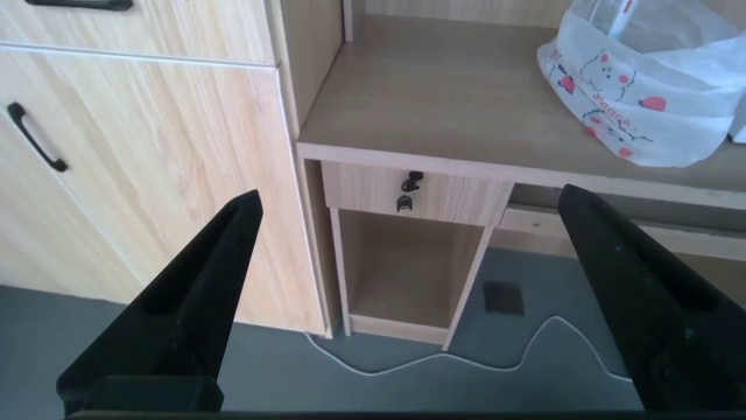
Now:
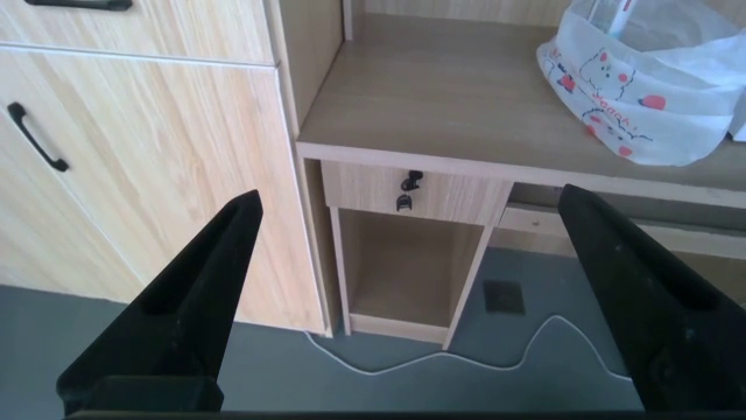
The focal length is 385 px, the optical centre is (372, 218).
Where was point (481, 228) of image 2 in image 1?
[482, 228]
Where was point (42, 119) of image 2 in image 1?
[42, 119]
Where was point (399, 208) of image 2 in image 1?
[399, 209]
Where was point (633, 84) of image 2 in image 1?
[634, 85]
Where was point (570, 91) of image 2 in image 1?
[571, 92]
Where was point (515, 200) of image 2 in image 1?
[516, 201]
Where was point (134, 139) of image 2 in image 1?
[134, 139]
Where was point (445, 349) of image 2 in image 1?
[445, 350]
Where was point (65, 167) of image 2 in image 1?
[65, 167]
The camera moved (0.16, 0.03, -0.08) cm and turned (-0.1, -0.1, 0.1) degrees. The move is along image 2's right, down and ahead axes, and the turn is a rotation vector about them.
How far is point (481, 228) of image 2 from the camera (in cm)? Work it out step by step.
Same point in image 1: (482, 228)
Lens distortion: small
Without the rotation = (482, 228) rotated by (0.1, 0.1, -0.1) degrees = (483, 227)
Disparity in x = 483 − 481 = 2 px, too small to triangulate
Depth ≈ 65.8 cm
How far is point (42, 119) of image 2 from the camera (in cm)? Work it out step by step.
Same point in image 1: (42, 119)
Lens distortion: small
Without the rotation = (42, 119) rotated by (0.1, 0.1, -0.1) degrees = (43, 119)
Disparity in x = 43 − 42 = 1 px, too small to triangulate
Depth ≈ 54.6 cm
